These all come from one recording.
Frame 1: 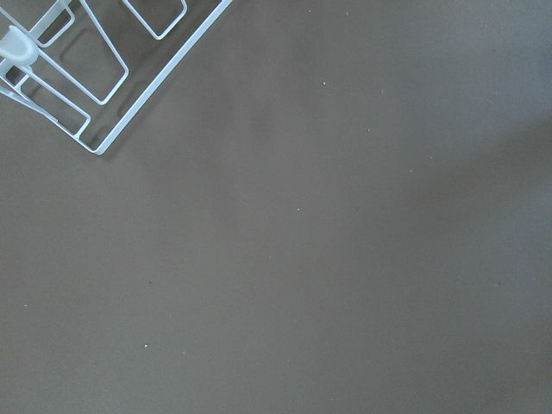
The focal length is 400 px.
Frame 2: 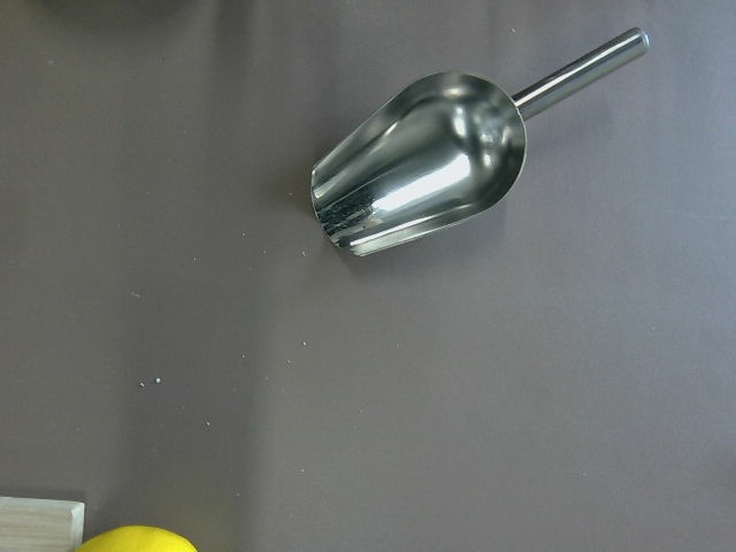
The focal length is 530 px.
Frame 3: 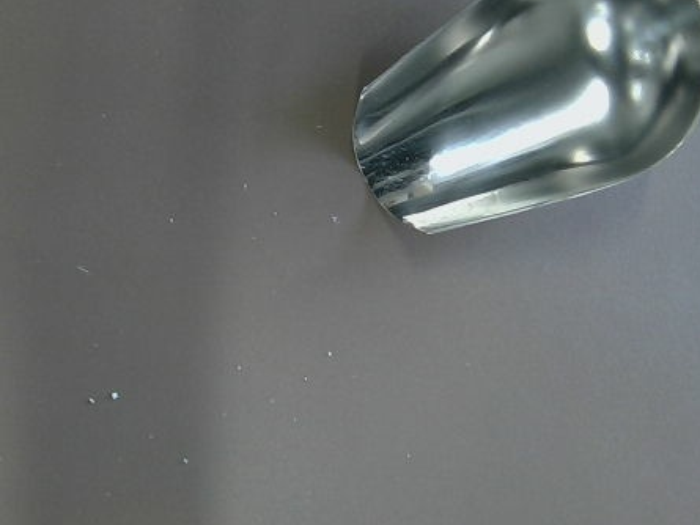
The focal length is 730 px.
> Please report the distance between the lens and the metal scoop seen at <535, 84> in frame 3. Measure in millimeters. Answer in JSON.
{"value_mm": 313}
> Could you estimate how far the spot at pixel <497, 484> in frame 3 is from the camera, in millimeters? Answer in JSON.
{"value_mm": 351}
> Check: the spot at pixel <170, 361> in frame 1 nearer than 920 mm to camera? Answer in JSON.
{"value": true}
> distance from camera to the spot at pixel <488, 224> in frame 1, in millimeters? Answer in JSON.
{"value_mm": 403}
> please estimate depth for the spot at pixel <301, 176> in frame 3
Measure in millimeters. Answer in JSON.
{"value_mm": 335}
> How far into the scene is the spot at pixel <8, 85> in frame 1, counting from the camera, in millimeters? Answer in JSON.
{"value_mm": 396}
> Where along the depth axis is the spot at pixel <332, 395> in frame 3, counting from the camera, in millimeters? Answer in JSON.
{"value_mm": 343}
